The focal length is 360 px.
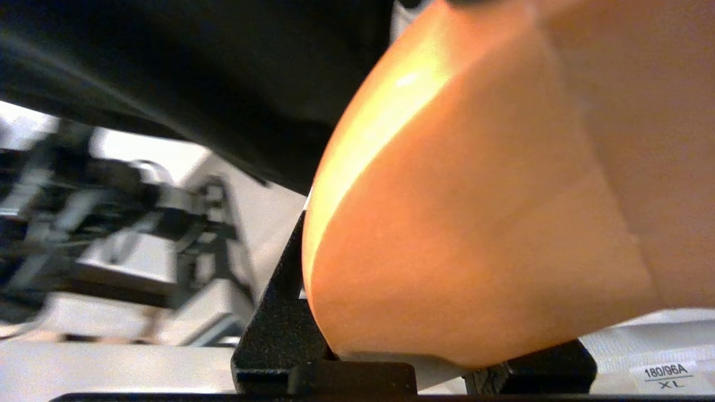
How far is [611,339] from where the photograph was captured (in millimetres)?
299

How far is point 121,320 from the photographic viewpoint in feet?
3.98
